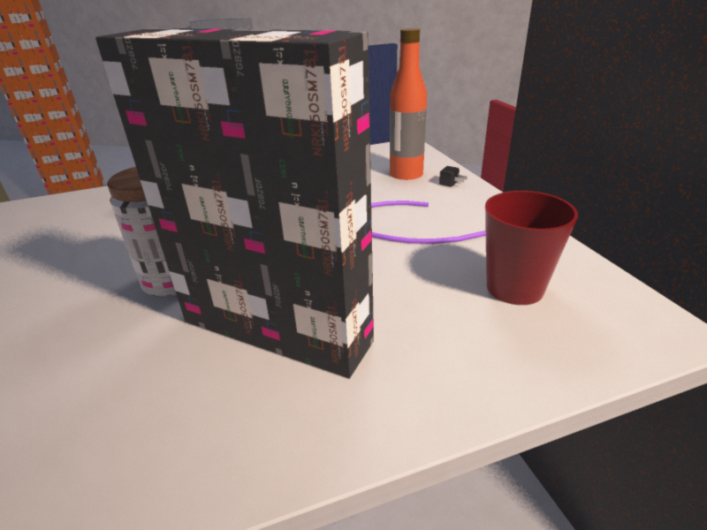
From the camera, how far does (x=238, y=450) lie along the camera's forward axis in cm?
35.9

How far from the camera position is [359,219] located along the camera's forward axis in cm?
35.7

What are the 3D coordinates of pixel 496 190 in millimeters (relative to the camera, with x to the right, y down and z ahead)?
(233, -122, 743)

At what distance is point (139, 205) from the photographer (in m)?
0.464

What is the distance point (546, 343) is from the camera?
445mm

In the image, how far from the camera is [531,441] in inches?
14.75

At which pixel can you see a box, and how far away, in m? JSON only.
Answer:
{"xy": [257, 180], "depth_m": 0.341}

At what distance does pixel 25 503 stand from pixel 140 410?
96mm

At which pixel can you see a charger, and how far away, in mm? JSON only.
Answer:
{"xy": [451, 176], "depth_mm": 747}

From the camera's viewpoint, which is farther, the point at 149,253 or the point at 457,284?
the point at 457,284

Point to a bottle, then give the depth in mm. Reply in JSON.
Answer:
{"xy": [407, 111], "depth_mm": 729}

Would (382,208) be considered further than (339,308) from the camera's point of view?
Yes

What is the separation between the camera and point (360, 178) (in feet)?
1.123

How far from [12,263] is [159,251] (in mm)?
272

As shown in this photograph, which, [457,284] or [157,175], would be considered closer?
[157,175]

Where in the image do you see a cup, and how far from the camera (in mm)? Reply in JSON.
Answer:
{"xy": [523, 248], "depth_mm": 446}

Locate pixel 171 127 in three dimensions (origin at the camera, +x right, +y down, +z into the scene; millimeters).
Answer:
(-140, -106, 352)

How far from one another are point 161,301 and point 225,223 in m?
0.200

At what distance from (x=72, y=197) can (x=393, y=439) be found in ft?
2.346

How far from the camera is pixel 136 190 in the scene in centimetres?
45.6

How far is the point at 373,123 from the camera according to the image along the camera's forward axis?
2.446 m
